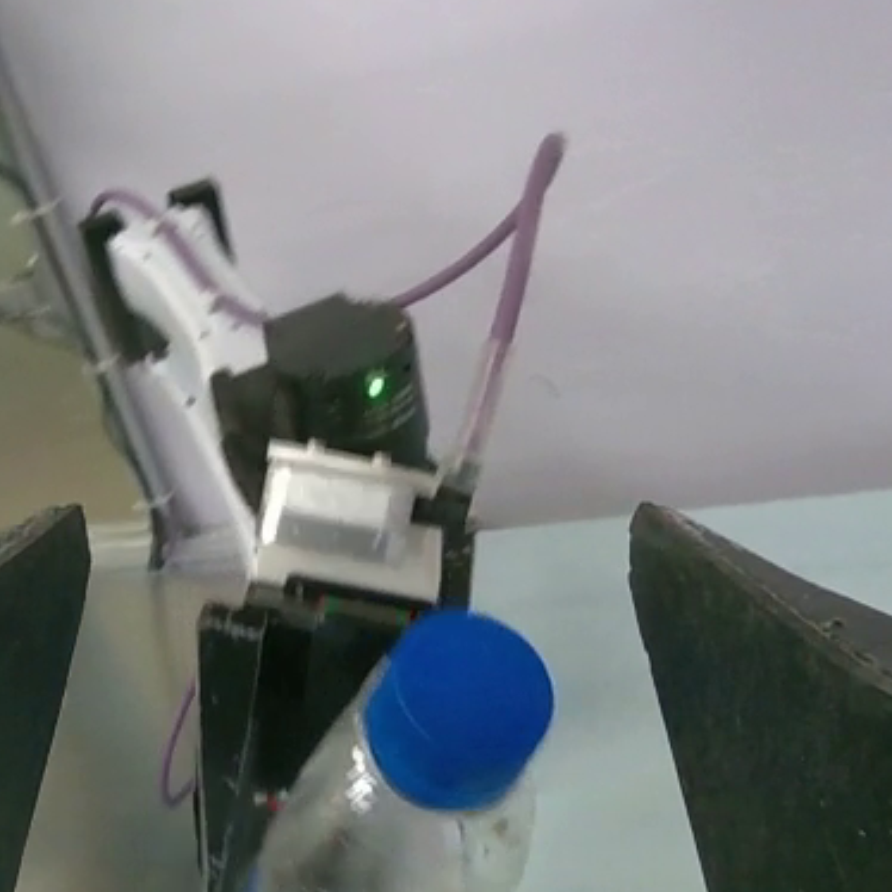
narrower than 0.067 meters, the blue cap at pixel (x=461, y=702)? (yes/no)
Yes.

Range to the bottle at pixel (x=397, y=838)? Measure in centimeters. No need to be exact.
Looks like 19 centimeters.

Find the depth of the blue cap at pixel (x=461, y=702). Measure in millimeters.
About 165 millimeters from the camera.

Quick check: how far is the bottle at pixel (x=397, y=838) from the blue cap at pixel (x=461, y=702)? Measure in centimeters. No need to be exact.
About 4 centimeters.

